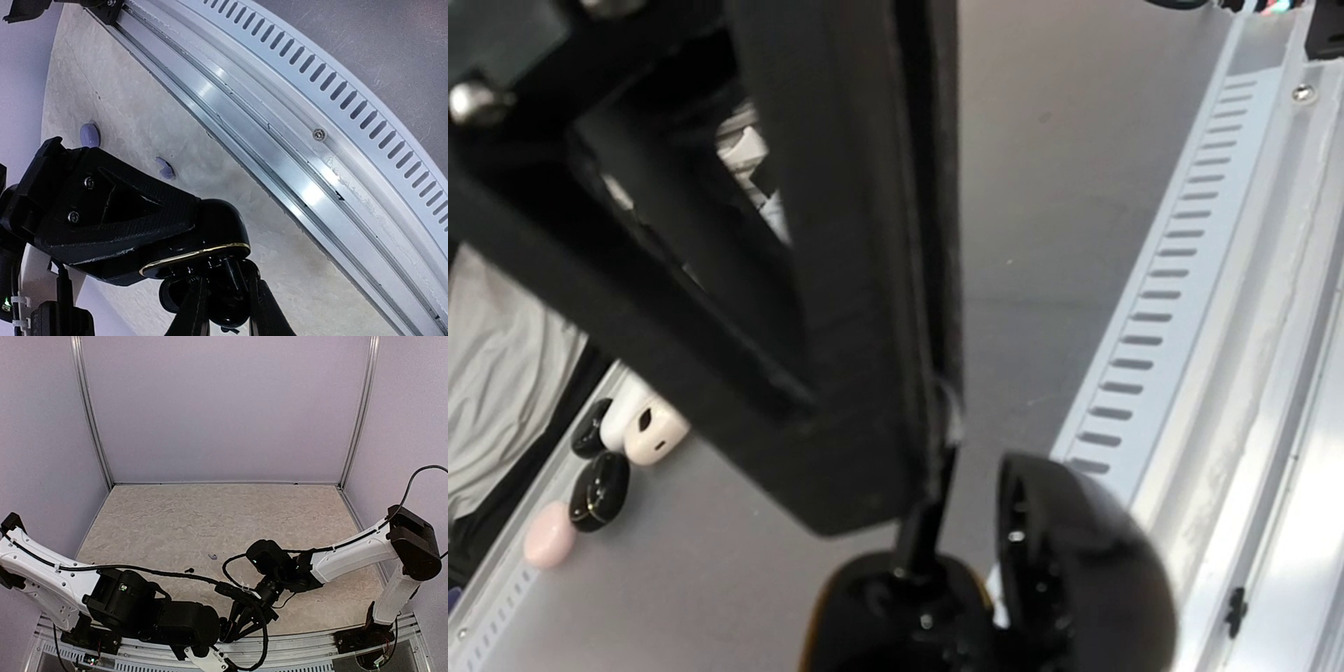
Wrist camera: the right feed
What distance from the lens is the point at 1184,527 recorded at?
0.21 m

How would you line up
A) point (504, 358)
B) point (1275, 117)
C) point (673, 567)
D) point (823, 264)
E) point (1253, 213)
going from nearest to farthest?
1. point (823, 264)
2. point (1253, 213)
3. point (1275, 117)
4. point (673, 567)
5. point (504, 358)

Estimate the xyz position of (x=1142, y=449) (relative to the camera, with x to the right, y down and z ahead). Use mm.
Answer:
(86, 38, 233)

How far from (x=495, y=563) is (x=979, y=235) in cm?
45.3

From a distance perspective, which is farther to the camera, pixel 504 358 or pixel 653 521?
pixel 504 358

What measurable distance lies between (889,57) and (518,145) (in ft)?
0.14

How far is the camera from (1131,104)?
1.178ft

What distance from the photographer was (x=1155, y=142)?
1.075 feet

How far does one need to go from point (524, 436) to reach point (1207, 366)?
66.6cm

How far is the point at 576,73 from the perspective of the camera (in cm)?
6.7

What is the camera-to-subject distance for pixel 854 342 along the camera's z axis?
0.231ft

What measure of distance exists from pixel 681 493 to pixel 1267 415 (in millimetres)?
314

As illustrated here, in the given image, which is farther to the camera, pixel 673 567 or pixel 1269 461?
pixel 673 567

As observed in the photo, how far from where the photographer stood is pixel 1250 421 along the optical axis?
0.702 feet

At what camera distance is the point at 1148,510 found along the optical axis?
21.8cm

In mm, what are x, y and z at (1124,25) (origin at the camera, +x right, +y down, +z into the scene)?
(147, -195, 415)

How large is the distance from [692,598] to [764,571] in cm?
5.1

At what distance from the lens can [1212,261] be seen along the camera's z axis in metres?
0.26

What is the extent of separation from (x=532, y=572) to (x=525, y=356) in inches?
11.93

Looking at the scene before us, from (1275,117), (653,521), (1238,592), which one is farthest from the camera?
(653,521)

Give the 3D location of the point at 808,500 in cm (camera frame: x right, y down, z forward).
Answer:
(-0.9, 1.9, 8.0)

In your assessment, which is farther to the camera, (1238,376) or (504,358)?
(504,358)

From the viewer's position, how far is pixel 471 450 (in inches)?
26.92
